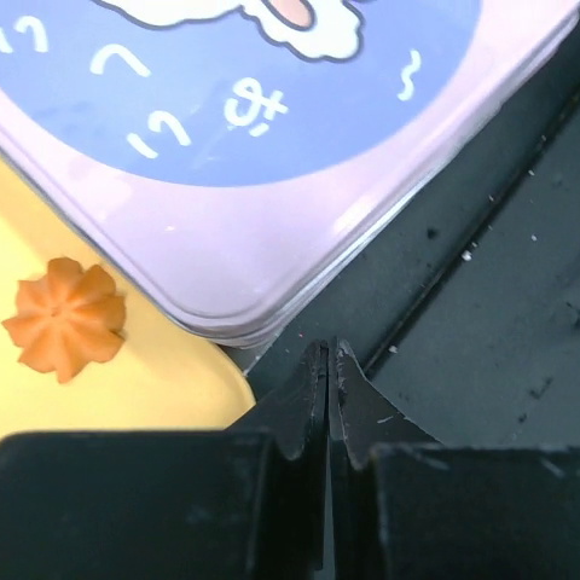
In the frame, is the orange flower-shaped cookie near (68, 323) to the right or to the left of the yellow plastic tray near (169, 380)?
Left

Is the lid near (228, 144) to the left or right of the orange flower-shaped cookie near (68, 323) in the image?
Right

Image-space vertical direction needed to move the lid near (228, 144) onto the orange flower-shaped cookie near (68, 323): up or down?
Down

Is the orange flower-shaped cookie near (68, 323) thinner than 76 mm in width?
Yes

